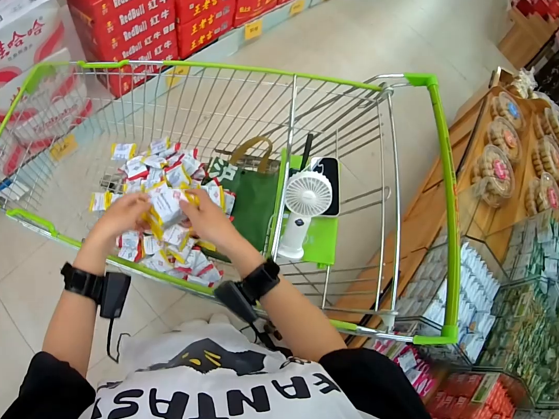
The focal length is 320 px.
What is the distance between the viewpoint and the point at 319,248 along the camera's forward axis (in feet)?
2.293

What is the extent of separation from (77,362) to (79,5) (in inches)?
44.91

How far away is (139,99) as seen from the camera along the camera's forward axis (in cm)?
159.7

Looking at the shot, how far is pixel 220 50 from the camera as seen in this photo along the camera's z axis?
5.246 ft

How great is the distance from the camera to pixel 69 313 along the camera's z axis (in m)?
0.334

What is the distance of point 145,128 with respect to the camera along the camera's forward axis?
1658 mm

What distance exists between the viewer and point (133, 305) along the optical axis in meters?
1.117

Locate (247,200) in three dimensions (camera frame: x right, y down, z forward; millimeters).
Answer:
(-96, -27, 963)

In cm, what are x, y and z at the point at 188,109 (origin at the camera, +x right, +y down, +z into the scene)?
(-49.3, -55.4, 165.4)

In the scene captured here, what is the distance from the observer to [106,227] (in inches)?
16.00

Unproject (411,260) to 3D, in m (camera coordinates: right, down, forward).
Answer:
(0.461, 0.177, 1.022)

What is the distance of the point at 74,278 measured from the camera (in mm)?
359

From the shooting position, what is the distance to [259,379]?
0.894ft

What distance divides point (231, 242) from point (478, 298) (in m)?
0.781
